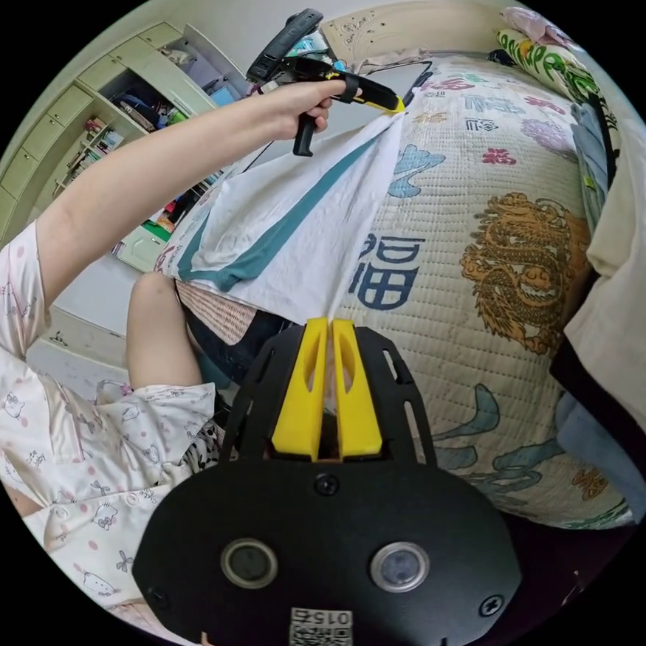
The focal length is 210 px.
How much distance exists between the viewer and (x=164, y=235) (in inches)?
108.50

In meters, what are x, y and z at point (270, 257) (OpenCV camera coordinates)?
(-0.094, -0.118, 0.359)

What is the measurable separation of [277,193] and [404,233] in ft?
1.092

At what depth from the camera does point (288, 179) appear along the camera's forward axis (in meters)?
0.448

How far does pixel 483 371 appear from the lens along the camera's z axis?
0.568 feet

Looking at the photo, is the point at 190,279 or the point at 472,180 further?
the point at 190,279

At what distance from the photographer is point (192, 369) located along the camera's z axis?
68.4 centimetres

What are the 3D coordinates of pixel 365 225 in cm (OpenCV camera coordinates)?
(6.7, -15.5, 30.9)

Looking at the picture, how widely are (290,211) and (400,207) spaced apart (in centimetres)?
20.9

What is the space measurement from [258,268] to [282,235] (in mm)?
75

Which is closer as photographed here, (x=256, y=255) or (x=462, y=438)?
(x=462, y=438)

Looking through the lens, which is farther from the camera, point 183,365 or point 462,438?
point 183,365

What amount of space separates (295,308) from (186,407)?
613 millimetres

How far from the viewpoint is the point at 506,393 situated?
154 mm

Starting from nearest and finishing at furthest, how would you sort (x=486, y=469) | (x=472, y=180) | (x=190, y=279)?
(x=486, y=469) < (x=472, y=180) < (x=190, y=279)

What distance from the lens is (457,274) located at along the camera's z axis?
22.2 centimetres

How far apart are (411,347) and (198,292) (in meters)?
0.557

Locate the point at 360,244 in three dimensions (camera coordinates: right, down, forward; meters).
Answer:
(0.056, -0.119, 0.299)

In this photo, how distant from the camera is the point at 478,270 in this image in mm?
207

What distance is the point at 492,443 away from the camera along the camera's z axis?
0.151 meters

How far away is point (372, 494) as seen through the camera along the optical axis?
0.140 feet

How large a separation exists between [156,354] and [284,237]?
0.595m

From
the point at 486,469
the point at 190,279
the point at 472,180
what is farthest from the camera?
the point at 190,279
